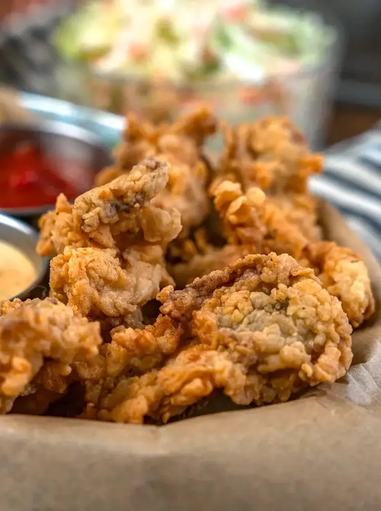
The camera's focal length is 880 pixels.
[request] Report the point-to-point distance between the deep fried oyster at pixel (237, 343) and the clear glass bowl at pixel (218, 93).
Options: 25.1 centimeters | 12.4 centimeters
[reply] 25.1 centimeters
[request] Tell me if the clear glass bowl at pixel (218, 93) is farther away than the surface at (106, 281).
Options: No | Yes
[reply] Yes
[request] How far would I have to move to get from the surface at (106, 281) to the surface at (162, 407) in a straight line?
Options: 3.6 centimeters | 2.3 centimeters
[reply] 3.6 centimeters
